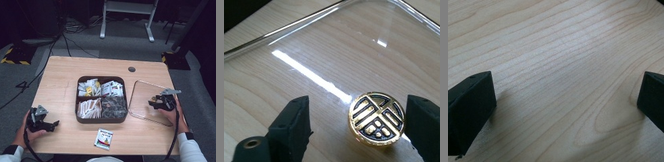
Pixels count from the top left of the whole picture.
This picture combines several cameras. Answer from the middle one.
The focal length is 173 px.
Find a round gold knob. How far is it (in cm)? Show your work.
Location: (376, 119)
Endpoints: (349, 119), (403, 119)
Apparent span = 403 - 349 = 54 px
True span: about 3.1 cm
Depth = focal length * true span / apparent span = 173 * 3.1 / 54 = 9.9 cm
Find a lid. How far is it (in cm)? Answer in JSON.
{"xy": [294, 51], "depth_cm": 15.8}
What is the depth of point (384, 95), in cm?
10.2
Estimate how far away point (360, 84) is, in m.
0.143
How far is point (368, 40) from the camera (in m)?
0.168
